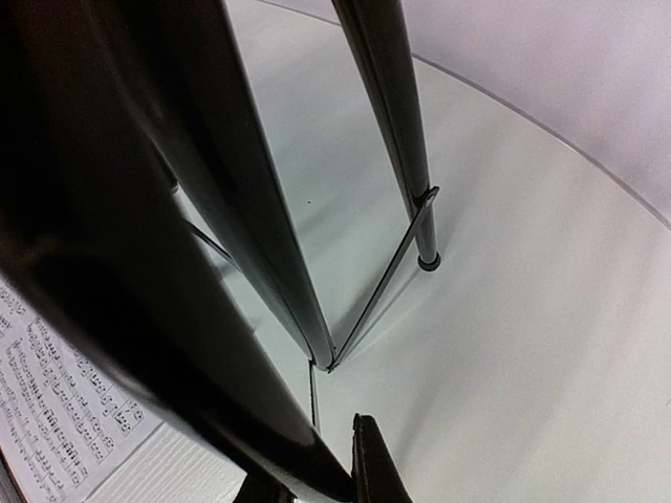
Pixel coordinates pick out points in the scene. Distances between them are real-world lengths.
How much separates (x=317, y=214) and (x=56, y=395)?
319 millimetres

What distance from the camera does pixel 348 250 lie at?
1.034 feet

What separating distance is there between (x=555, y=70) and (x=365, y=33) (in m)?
0.396

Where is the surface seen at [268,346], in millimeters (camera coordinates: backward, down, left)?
(-283, 76, 48)

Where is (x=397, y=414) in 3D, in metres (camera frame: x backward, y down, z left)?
(-0.253, 0.124, -0.053)

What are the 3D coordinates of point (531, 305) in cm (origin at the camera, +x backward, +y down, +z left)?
(-28.1, 4.7, -17.8)

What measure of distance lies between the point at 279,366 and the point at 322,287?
0.245 ft

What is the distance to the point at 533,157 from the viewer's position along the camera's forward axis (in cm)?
35.2

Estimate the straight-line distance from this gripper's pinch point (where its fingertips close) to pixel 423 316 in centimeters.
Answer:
20.7

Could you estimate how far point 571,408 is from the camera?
238mm

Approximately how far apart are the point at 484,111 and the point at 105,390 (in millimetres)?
505

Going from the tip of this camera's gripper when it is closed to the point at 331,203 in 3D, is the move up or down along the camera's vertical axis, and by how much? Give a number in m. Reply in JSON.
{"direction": "up", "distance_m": 0.098}

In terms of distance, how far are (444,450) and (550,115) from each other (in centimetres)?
39.9

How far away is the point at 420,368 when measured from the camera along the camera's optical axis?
0.267 meters

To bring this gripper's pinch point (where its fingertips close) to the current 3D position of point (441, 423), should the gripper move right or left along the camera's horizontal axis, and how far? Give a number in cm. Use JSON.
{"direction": "right", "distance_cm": 8.8}

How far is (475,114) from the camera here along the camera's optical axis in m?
0.384

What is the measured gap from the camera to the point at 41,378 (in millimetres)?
272

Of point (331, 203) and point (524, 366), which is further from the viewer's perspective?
point (331, 203)

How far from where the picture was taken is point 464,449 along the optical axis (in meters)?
0.236

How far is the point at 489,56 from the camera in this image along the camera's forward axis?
0.380 m

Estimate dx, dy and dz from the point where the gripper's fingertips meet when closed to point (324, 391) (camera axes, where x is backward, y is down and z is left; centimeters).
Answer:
(-17.1, 5.5, 0.2)

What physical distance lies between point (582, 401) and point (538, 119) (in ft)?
1.110

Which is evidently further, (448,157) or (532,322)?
(448,157)

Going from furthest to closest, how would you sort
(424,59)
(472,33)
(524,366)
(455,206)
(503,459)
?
(424,59) → (472,33) → (455,206) → (524,366) → (503,459)

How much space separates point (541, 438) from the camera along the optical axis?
0.757ft

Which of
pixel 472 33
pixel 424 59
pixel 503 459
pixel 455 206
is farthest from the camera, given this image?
pixel 424 59
